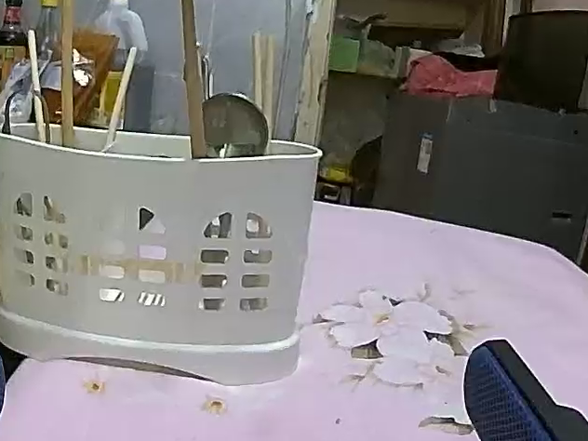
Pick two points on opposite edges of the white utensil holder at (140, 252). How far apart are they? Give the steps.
Actual span ≈ 13.8 cm
Edge pixels: (142, 362), (157, 135)
Apparent span = sqrt((157 - 142)^2 + (362 - 135)^2) = 227 px
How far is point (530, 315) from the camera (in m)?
0.418
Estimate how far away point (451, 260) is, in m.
0.540
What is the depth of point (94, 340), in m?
0.306
